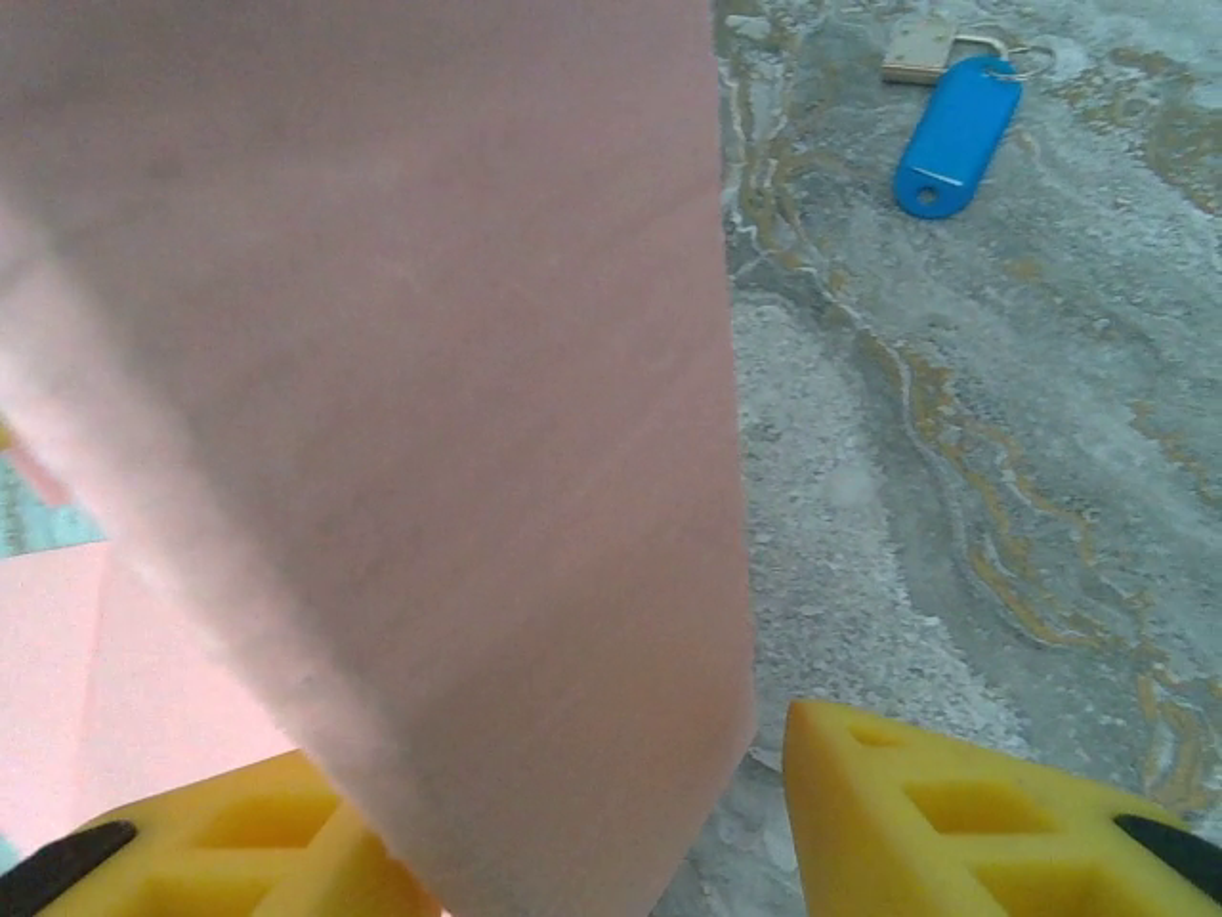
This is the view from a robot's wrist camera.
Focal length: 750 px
Is the blue tag small enough across to fit a 0.01 m opening?
no
How long is the blue tag in reality (metres)? Round it.
0.05 m
